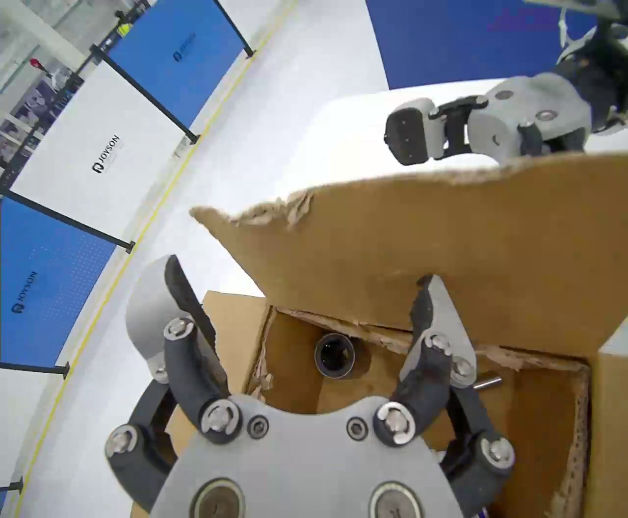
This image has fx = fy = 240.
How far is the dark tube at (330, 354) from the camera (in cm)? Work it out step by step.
Real size ≈ 5.2 cm
Endpoints: (314, 350), (355, 360)
Size in the image = sqrt((355 - 314)^2 + (360 - 350)^2) = 42 px
Distance = focal length * real size / size in the image = 240 * 5.2 / 42 = 29.7 cm
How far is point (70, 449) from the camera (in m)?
1.665
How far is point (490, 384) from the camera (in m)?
0.244
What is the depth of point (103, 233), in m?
2.250
